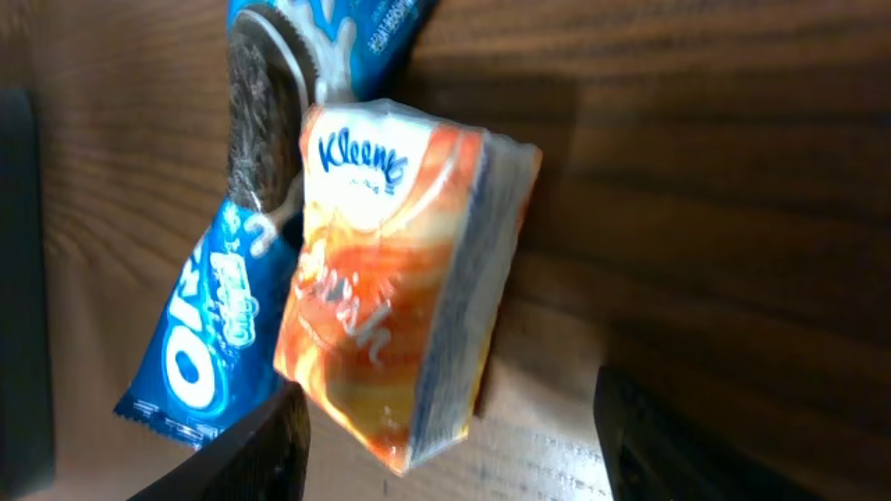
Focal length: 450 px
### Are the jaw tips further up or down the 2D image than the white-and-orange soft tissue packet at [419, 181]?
down

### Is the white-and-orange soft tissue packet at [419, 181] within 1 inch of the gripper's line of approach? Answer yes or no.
no

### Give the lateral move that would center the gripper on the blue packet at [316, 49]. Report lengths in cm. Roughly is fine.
left by 3 centimetres

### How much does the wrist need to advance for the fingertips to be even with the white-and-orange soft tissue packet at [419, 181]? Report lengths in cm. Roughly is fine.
1 centimetre

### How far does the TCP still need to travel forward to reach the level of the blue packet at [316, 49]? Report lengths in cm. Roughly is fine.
4 centimetres

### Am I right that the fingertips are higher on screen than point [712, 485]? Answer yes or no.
yes

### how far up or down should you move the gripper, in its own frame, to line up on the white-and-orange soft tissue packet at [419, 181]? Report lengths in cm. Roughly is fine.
up by 5 centimetres

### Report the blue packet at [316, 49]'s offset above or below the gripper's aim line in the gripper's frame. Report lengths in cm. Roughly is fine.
up by 7 centimetres

